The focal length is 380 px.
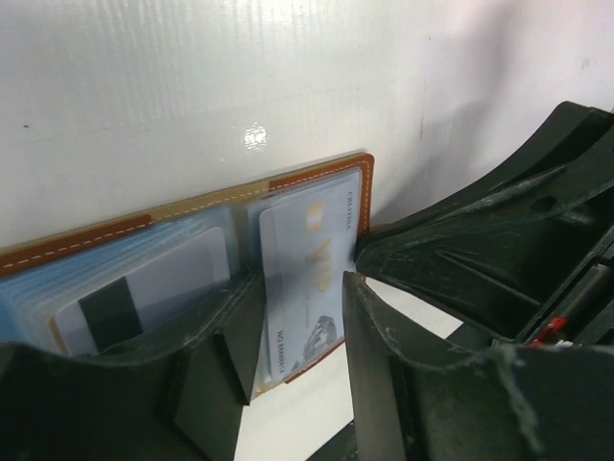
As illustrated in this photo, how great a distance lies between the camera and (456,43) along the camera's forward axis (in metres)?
0.19

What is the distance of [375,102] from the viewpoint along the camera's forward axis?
163 millimetres

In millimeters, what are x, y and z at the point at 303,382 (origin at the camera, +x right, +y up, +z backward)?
(-5, -80, -204)

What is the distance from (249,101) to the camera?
12.4 centimetres

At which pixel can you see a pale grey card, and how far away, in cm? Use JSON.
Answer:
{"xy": [305, 270], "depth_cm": 16.5}

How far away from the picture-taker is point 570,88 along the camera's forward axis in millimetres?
312

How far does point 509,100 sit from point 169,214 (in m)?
0.23

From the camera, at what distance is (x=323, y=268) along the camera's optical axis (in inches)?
6.81

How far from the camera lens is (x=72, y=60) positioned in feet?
0.30

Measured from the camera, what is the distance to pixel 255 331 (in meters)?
0.13

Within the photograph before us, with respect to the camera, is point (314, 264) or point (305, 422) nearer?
point (314, 264)

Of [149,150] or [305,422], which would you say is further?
[305,422]

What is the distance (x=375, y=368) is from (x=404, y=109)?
14.5 centimetres

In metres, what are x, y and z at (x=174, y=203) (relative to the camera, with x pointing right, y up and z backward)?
(-0.044, 0.011, -0.119)

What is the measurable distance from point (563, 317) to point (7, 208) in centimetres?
20.3

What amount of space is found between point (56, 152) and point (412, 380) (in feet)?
0.33

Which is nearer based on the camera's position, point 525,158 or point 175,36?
point 175,36

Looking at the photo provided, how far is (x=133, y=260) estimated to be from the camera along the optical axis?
0.12 metres
